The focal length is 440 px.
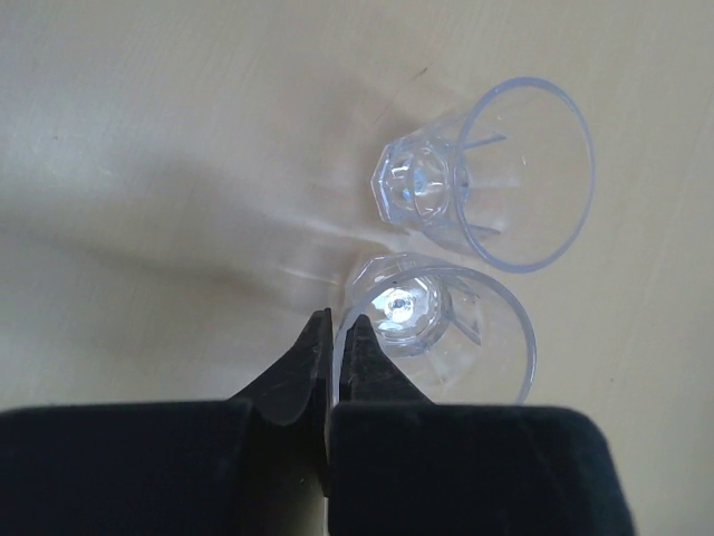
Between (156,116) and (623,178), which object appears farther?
(623,178)

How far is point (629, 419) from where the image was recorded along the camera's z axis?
0.313 meters

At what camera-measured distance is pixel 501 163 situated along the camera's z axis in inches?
8.92

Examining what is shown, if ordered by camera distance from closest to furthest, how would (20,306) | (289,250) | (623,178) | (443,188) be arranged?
(20,306) → (289,250) → (443,188) → (623,178)

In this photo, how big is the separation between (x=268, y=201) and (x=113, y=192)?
0.183 ft

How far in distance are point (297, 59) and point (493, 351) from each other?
6.94 inches

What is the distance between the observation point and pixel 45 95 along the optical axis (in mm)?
141

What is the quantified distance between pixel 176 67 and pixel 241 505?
16.2cm

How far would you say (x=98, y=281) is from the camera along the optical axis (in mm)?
156

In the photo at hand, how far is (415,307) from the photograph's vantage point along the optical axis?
0.694ft

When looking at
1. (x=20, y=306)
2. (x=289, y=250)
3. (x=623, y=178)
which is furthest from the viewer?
(x=623, y=178)

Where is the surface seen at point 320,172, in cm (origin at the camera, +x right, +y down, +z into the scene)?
(-1.7, -4.3, 18.6)

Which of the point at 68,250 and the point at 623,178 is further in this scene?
the point at 623,178

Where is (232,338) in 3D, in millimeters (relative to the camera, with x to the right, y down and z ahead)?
(-53, 27, 180)

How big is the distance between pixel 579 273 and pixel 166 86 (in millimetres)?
242

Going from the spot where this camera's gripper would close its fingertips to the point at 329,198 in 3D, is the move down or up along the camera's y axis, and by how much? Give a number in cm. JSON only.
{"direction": "up", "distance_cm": 4.9}

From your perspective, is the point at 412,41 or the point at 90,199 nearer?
the point at 90,199

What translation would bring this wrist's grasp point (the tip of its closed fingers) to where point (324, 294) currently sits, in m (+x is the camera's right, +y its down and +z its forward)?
(-0.010, -0.007, 0.045)

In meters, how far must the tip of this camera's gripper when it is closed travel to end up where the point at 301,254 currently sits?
0.049

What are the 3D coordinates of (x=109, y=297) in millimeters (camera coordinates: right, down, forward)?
(-91, 8, 158)

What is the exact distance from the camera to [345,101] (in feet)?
0.611

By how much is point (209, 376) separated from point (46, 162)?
0.316 feet

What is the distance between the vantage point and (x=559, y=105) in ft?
0.788

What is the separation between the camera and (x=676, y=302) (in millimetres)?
319

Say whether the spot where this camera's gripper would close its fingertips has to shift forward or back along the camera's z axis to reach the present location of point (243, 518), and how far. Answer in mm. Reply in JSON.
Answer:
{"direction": "back", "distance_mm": 110}

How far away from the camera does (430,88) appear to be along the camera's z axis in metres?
0.203

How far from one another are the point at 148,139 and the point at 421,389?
0.540ft
